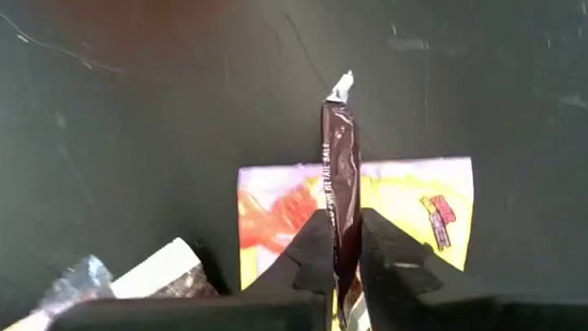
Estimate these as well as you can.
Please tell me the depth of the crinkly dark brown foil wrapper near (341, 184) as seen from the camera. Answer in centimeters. Looks like 9.7 cm.
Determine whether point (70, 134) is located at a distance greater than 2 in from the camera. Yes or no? Yes.
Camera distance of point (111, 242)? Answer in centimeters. It's about 12.5 cm away.
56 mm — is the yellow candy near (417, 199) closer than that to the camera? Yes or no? No.
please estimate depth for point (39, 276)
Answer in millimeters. Roughly 124 mm from the viewpoint.
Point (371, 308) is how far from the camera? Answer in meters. It's 0.087 m away.
